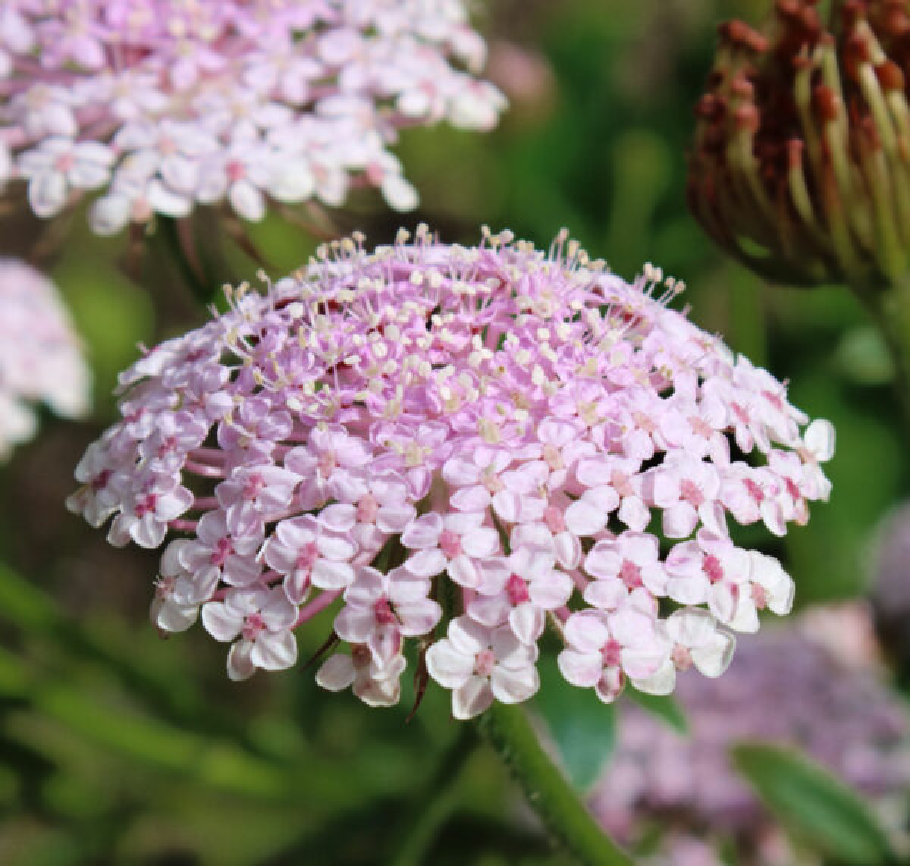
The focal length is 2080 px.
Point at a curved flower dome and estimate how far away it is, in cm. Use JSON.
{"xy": [458, 470], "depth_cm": 12.9}
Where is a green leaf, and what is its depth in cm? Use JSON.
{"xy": [575, 725], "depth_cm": 15.5}
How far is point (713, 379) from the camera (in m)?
0.139
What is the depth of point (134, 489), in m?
0.138
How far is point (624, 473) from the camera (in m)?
0.131
